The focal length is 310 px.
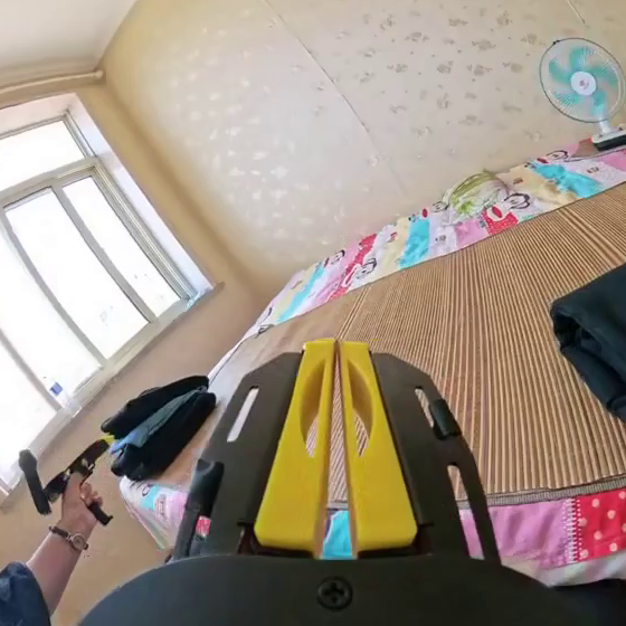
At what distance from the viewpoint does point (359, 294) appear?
1.191 meters

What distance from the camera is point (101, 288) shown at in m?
1.906

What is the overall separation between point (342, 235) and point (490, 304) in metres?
1.518

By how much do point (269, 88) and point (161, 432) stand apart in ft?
6.507

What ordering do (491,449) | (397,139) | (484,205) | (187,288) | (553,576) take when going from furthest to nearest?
(187,288) → (397,139) → (484,205) → (491,449) → (553,576)

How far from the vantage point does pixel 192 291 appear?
7.974 ft

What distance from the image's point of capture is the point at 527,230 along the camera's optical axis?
0.805m

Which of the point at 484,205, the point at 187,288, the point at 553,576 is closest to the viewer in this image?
the point at 553,576

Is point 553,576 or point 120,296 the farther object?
point 120,296

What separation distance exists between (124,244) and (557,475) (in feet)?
8.866

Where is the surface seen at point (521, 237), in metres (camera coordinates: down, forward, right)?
(-0.243, 0.796, 0.614)

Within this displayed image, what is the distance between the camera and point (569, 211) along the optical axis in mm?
724

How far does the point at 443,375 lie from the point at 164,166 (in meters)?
2.684

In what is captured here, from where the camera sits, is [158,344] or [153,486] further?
[158,344]

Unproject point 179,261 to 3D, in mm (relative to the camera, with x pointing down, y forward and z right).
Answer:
(-426, 2346, -1052)

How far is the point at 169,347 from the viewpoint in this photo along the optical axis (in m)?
1.908

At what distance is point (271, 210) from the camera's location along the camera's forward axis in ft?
7.155

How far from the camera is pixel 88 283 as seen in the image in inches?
72.91

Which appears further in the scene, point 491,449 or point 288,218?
point 288,218

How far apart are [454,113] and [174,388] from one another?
1.880 meters

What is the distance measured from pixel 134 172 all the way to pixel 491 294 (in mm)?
2593

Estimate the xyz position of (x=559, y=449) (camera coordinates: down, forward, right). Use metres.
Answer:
(0.158, 0.280, 0.300)

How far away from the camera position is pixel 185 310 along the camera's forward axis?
2.118 meters
